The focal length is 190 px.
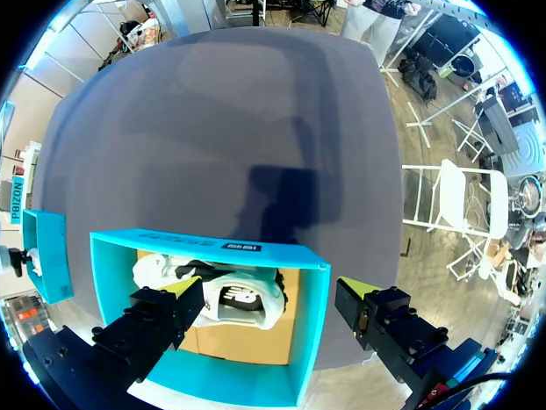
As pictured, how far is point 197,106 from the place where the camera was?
35.6cm

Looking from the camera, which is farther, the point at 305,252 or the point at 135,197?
the point at 135,197

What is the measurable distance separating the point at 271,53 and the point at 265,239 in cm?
46.7

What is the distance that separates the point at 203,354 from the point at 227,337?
0.303 feet

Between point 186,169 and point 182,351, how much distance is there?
42.2cm

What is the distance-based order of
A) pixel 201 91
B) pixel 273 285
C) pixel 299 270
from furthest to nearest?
1. pixel 201 91
2. pixel 299 270
3. pixel 273 285

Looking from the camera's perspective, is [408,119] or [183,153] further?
[408,119]

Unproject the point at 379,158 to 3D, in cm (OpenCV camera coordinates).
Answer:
(24.0, -10.6, 36.0)

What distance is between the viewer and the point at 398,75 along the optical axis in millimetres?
1247

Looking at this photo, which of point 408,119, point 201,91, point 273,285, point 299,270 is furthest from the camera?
point 408,119

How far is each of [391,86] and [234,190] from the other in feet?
6.08

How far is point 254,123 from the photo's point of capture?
356mm

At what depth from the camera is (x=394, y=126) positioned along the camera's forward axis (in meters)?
0.37

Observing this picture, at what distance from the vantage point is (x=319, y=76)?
1.218 feet

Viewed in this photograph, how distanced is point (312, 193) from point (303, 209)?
0.04 meters

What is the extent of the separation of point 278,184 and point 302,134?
0.12 metres

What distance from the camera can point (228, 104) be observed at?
0.36m

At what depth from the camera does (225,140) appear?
35.2cm

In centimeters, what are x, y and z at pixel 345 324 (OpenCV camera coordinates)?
(16.2, 26.4, 32.8)

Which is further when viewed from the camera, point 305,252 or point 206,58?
point 206,58

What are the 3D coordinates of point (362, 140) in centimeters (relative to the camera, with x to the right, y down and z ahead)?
(20.0, -14.5, 36.1)

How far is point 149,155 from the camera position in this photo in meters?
0.34

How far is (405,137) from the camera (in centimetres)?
118.8
